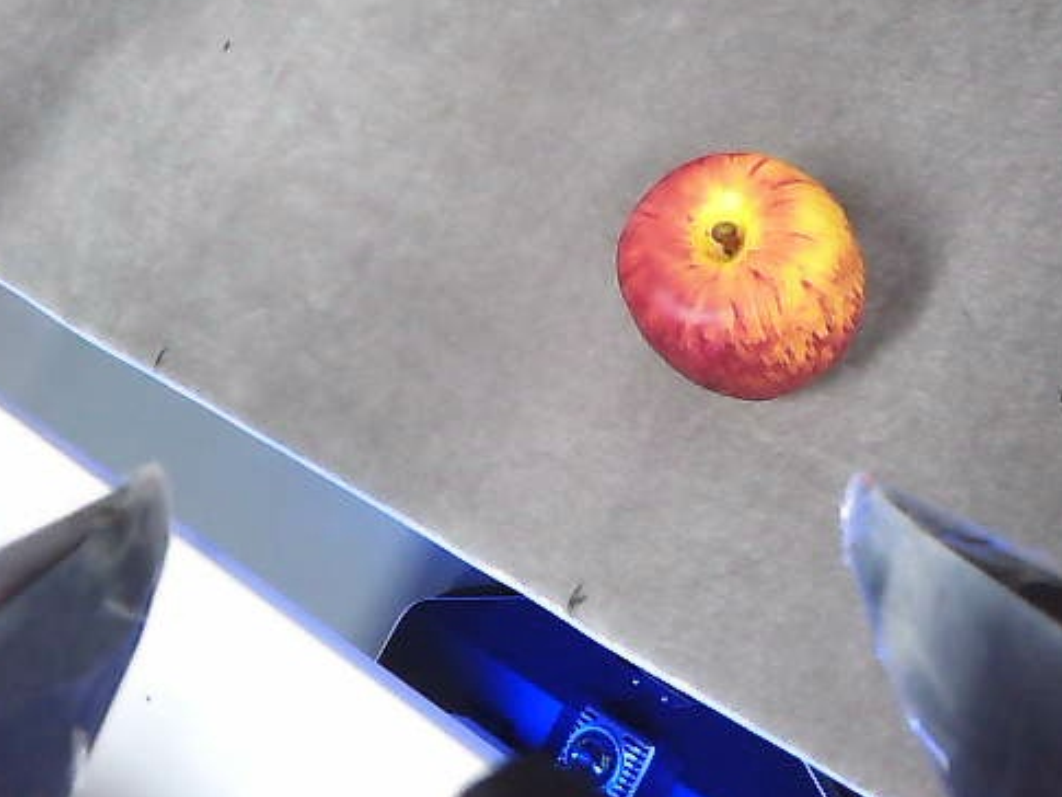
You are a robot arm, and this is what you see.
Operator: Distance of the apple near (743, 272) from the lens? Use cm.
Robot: about 27.5 centimeters
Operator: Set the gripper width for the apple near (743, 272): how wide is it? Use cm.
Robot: about 7.4 centimeters
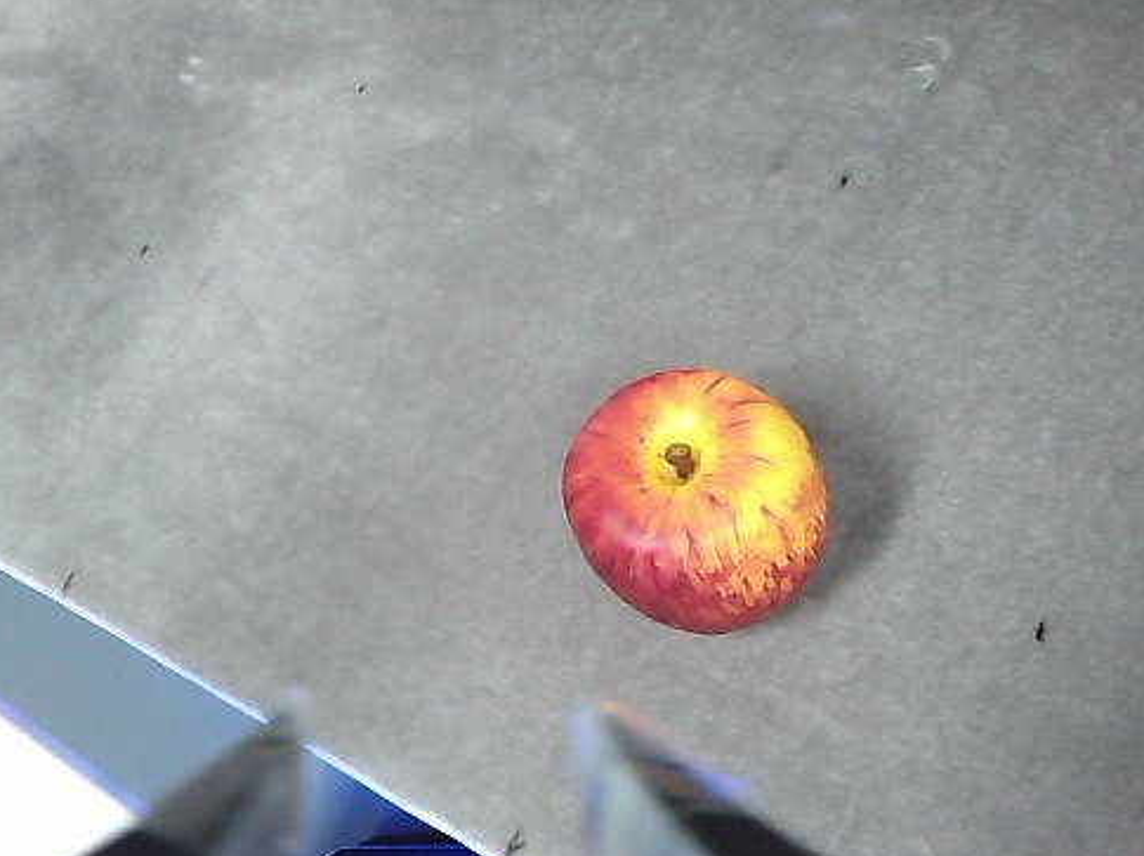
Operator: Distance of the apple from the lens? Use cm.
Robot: about 27.9 centimeters
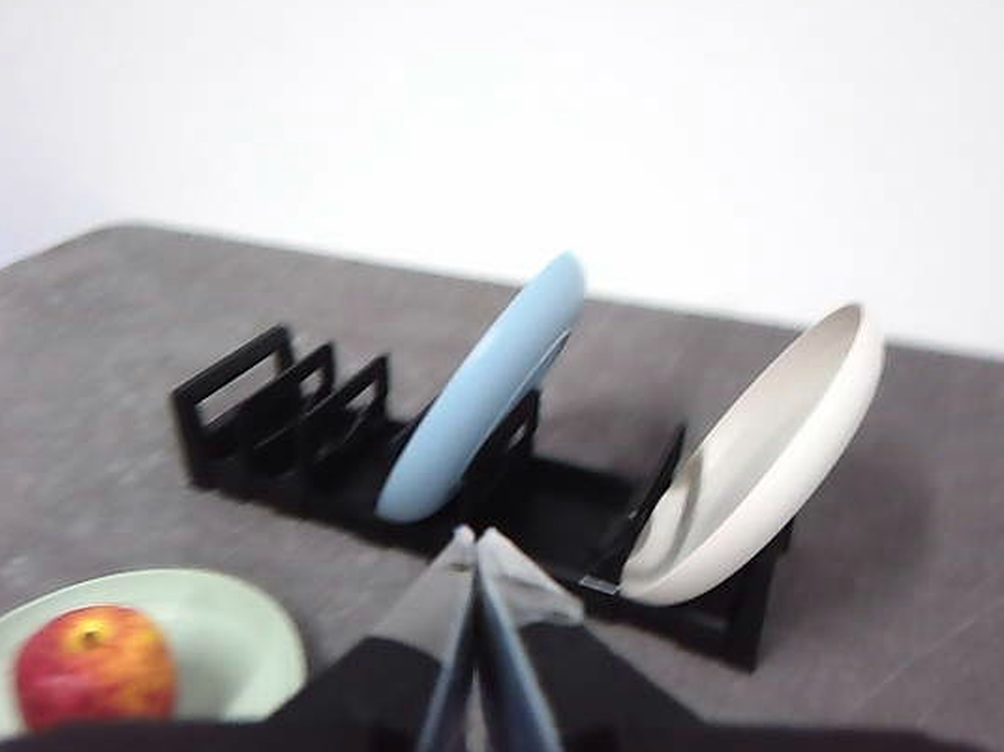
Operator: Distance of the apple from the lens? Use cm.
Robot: about 38.6 centimeters
